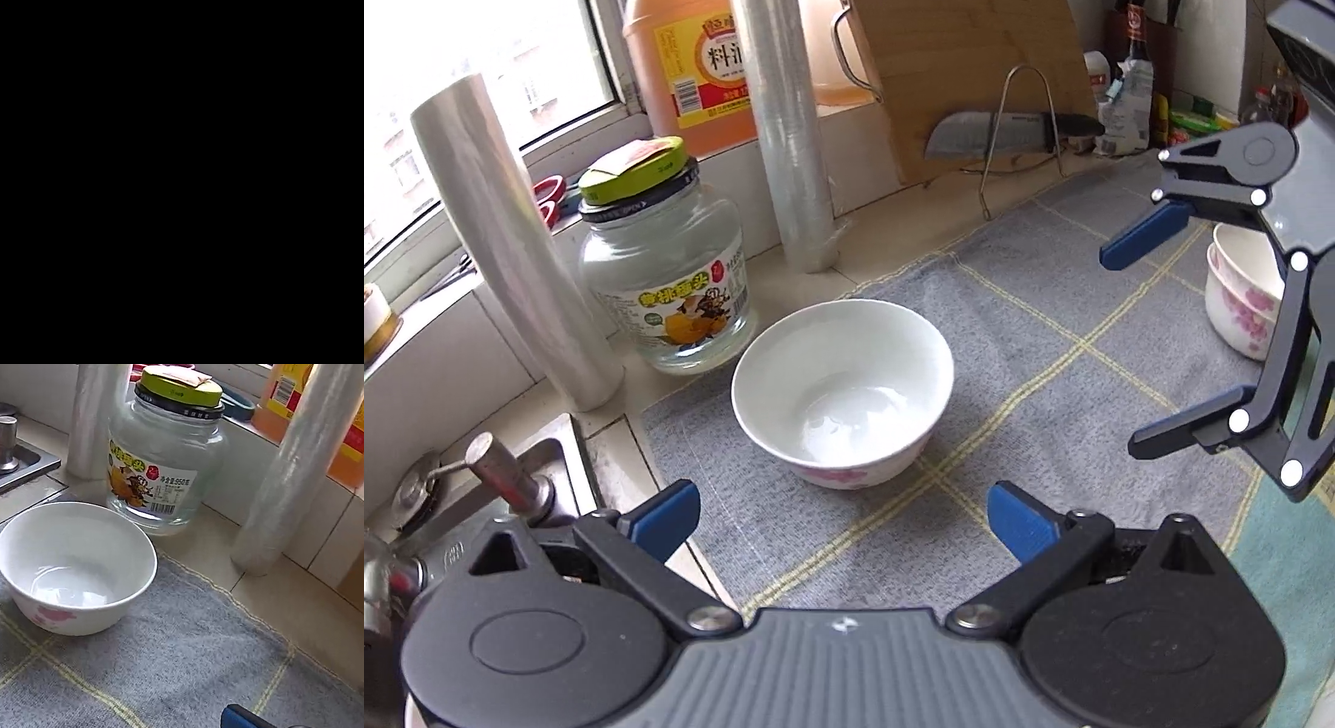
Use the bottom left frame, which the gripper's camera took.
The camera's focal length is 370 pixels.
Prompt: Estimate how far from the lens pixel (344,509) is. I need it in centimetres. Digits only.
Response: 36.2

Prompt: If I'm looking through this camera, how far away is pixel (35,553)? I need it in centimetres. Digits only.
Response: 26.9

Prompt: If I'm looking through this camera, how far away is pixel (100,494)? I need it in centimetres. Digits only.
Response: 39.4

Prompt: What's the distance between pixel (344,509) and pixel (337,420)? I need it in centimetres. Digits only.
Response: 11.5

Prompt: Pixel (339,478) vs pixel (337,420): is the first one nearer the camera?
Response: No

